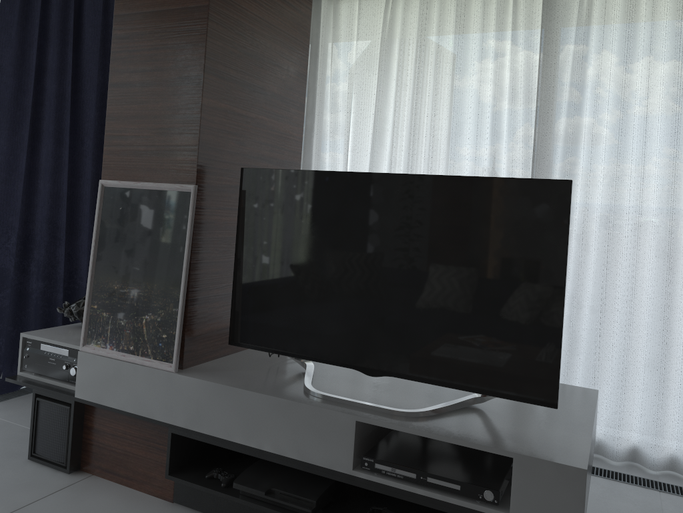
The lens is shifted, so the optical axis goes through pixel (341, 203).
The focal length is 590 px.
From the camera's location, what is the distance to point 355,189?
6.96 feet

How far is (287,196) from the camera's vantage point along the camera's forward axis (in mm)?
2243

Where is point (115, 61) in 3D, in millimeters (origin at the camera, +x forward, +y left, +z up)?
(2453, 943, 591)

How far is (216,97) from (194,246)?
59cm

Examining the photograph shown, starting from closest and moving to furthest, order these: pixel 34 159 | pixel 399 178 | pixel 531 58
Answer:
pixel 399 178
pixel 531 58
pixel 34 159

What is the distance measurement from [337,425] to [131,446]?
957mm

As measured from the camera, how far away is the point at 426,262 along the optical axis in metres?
2.00

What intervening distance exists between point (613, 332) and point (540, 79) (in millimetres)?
1353

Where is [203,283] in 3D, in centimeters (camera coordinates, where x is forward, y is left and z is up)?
(232, 54, -31)

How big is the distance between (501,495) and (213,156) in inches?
61.0

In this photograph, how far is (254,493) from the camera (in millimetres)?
2014

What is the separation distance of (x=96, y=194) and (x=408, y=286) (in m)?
2.68

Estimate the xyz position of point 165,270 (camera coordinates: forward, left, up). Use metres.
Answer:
(2.26, 0.67, -0.26)

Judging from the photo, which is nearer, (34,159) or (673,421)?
(673,421)

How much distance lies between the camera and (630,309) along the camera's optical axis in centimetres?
290

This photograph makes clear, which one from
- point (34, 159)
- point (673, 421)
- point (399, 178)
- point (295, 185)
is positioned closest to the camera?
point (399, 178)

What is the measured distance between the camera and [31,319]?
3.51m

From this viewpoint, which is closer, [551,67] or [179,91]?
[179,91]

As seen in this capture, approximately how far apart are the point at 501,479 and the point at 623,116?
6.39 feet

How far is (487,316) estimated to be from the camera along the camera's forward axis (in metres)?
1.90

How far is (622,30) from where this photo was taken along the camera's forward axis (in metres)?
2.96

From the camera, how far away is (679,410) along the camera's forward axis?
9.28 ft

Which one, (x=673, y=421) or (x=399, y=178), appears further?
(x=673, y=421)
